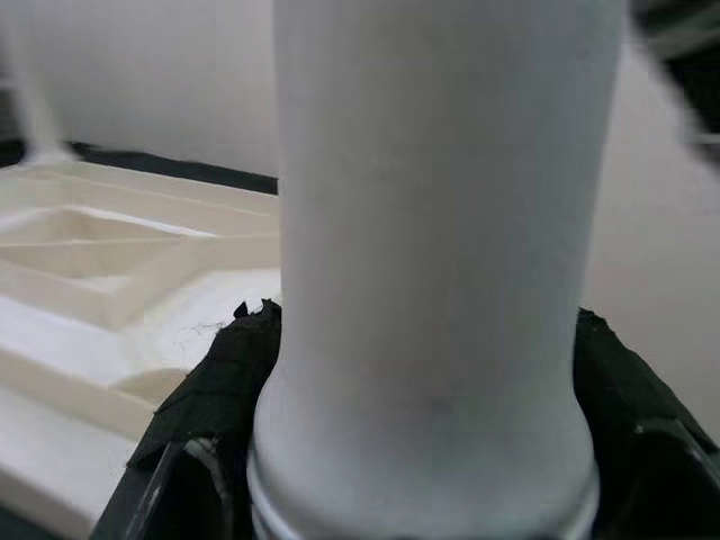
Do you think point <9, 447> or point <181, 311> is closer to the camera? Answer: Point <9, 447> is nearer.
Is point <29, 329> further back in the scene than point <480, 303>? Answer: Yes
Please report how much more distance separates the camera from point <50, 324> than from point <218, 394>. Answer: My estimate is 25.8 centimeters.
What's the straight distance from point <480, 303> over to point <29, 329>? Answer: Roughly 35.8 centimeters.
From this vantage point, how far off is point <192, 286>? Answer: 40.2 centimeters.
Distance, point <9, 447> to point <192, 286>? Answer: Approximately 19.9 centimeters.
